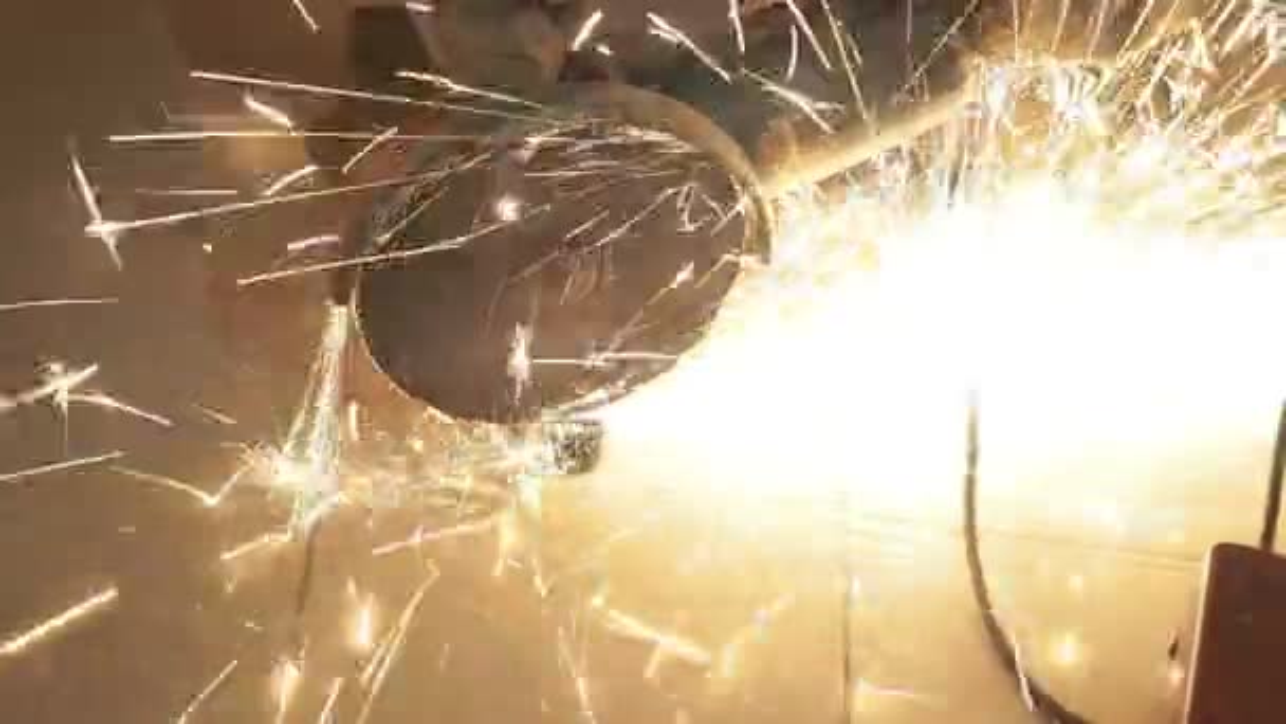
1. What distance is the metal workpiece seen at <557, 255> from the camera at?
148.5 centimetres
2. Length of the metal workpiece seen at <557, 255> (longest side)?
28.0 centimetres
